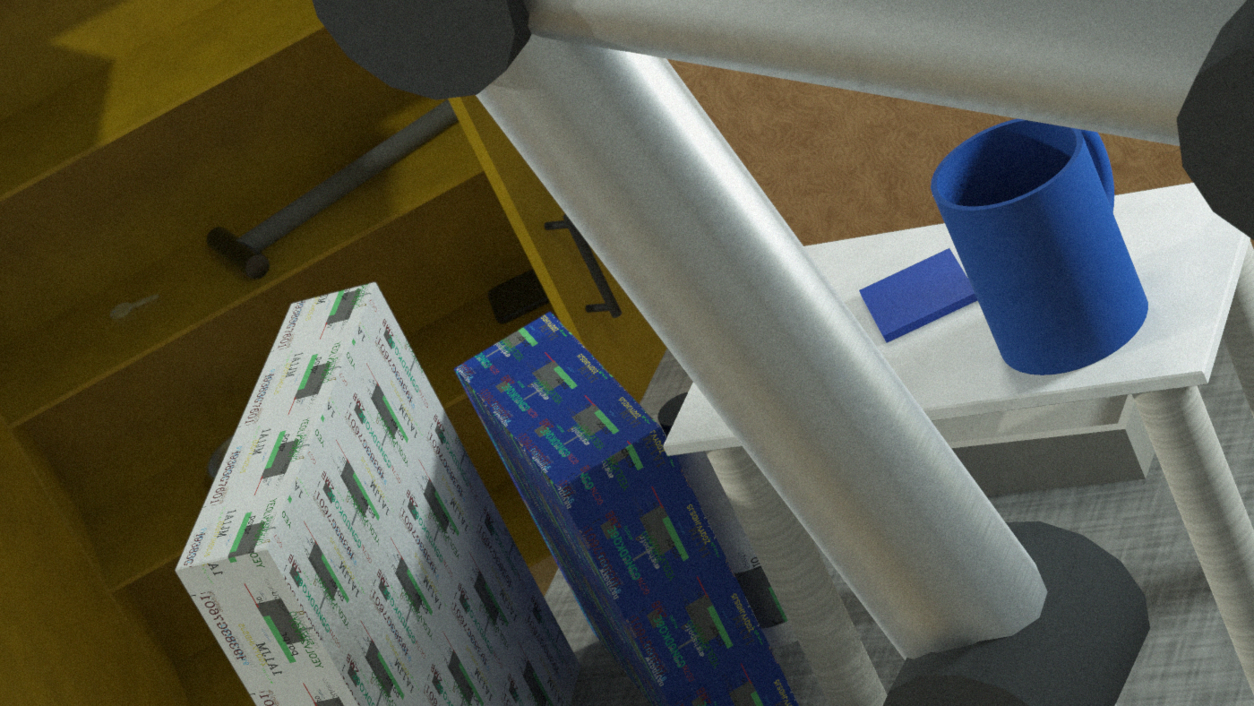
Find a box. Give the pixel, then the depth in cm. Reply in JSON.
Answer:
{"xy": [622, 522], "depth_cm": 179.4}

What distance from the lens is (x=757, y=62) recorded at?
4.230ft

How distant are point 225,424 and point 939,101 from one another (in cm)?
259.2

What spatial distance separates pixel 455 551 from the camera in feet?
6.143

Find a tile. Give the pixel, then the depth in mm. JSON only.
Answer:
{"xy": [918, 295], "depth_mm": 1719}

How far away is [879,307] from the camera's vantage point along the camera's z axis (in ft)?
5.657

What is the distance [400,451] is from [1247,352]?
45.1cm

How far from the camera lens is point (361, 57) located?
1367 mm

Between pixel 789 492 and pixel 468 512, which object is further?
pixel 468 512

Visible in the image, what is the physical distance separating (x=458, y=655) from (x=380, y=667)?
0.313 feet

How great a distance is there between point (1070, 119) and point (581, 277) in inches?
83.16

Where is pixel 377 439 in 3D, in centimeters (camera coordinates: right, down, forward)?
(-13.2, 4.6, 181.4)

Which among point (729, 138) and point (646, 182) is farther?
point (729, 138)

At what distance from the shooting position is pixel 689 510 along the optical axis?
1806 millimetres

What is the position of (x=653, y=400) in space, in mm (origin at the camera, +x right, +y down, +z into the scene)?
(17, 31, 2202)

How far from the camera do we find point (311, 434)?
174.7 cm

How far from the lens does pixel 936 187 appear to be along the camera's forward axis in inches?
63.29

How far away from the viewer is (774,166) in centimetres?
223.5

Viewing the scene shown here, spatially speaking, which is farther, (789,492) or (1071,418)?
(1071,418)
